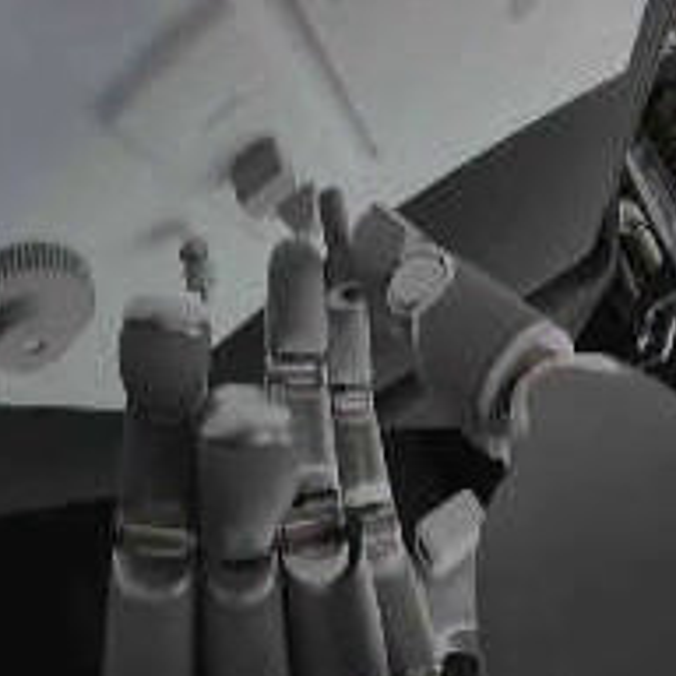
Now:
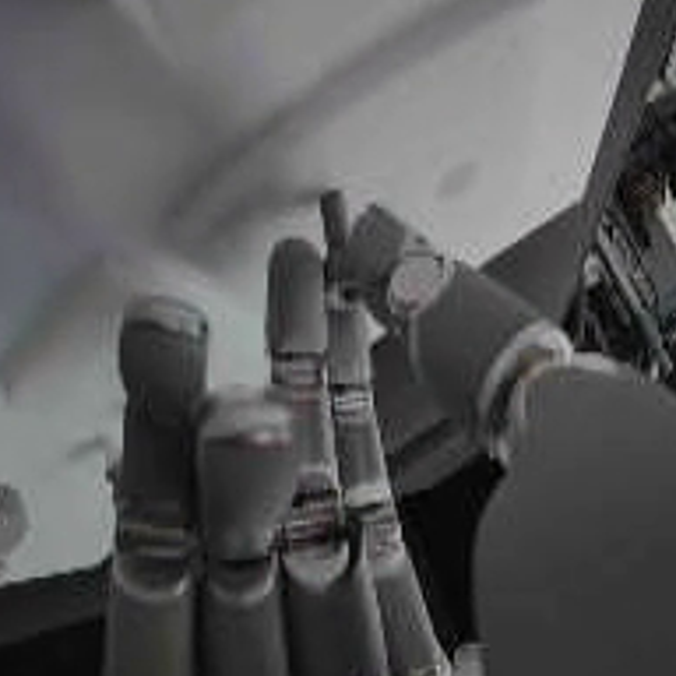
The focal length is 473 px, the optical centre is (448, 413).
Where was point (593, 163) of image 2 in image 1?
[638, 34]
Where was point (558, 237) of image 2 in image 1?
[606, 108]
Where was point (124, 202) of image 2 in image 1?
out of view
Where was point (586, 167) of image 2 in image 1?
[633, 34]
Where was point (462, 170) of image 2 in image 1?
out of view
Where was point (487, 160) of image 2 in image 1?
out of view
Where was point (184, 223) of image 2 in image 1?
out of view
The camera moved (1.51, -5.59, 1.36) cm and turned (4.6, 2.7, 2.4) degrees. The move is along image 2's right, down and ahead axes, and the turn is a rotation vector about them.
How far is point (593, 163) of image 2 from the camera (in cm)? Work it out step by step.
Match in image 1: (638, 34)
Lens distortion: too large to triangulate
Depth ≈ 23.7 cm
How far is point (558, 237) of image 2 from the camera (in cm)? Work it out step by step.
Match in image 1: (606, 108)
Lens distortion: too large to triangulate
Depth ≈ 30.9 cm
